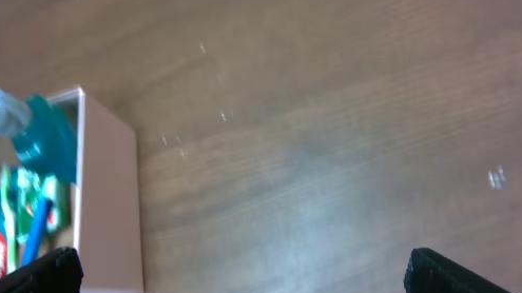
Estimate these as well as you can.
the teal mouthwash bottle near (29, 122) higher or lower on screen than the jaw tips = higher
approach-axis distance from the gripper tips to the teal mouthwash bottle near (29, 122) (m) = 0.184
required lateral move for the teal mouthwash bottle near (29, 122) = left
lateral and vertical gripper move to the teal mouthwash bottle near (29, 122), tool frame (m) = left: 0.171, then down: 0.029
